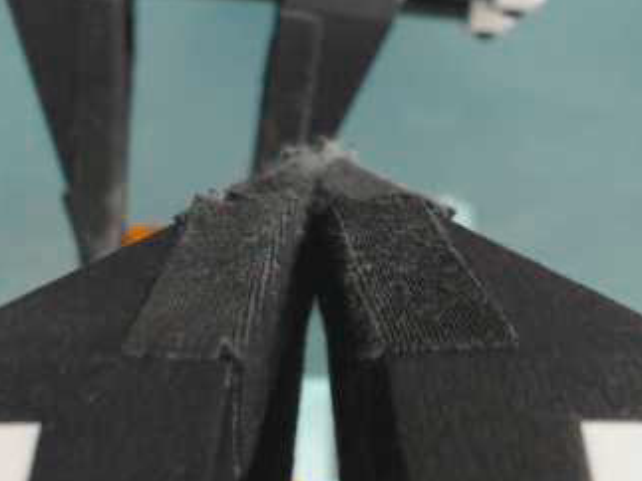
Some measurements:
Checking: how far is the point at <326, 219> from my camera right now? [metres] 0.10
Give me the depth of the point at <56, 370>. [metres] 0.07
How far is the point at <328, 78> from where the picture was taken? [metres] 0.25
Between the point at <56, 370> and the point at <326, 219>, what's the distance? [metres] 0.04
